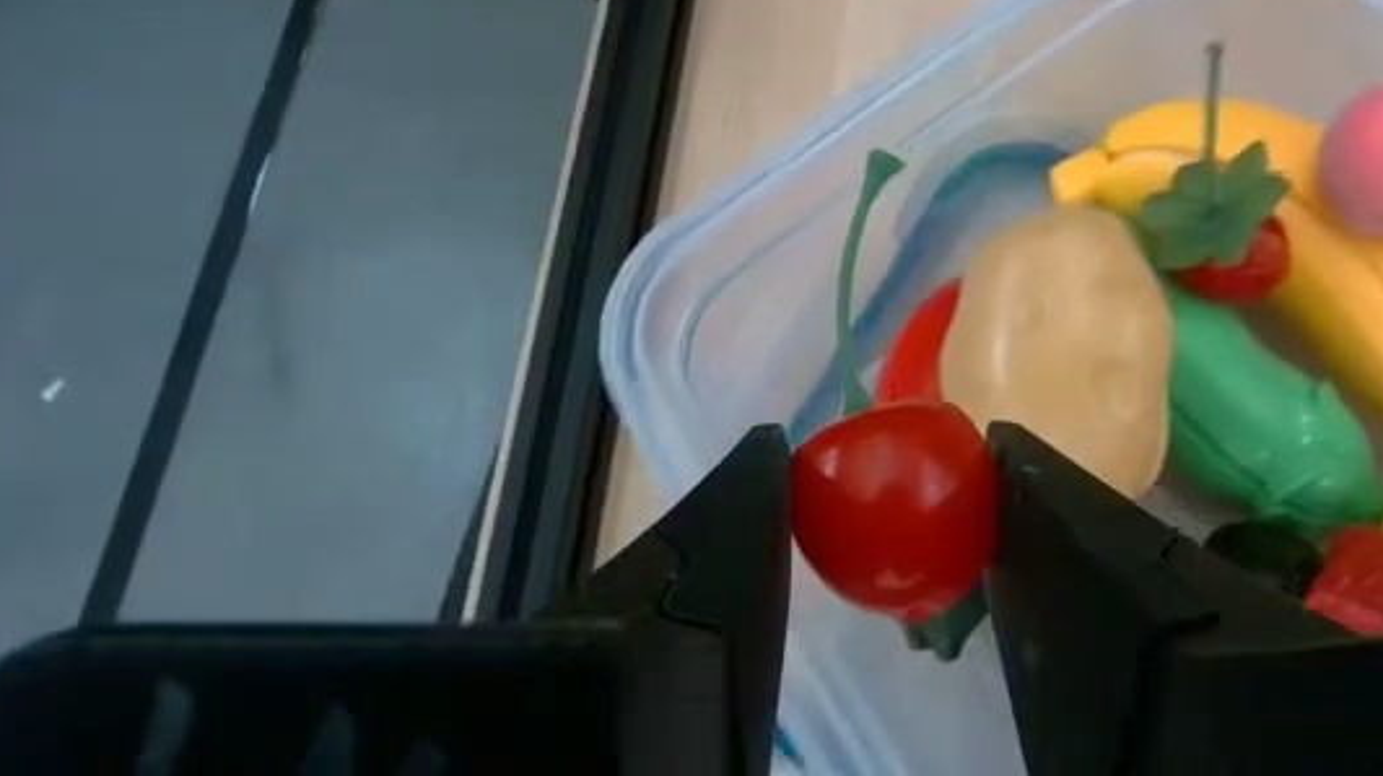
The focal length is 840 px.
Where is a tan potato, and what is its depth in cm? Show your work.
Pixel: (1059, 330)
Endpoints: (963, 279), (1167, 377)
Size in pixels = √((1167 − 963)² + (377 − 279)²) = 226 px
True size ≈ 3.9 cm
Distance = focal length × true size / size in pixels = 840 × 3.9 / 226 = 14.5 cm
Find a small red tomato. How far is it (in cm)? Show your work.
Pixel: (893, 468)
Endpoints: (893, 406), (893, 616)
Size in pixels = 616 − 406 = 210 px
True size ≈ 2.3 cm
Distance = focal length × true size / size in pixels = 840 × 2.3 / 210 = 9.2 cm
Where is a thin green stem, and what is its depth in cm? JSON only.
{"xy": [883, 167], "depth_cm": 17.1}
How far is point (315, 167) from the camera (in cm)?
147.3
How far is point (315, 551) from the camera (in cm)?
121.4
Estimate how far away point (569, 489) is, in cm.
21.7
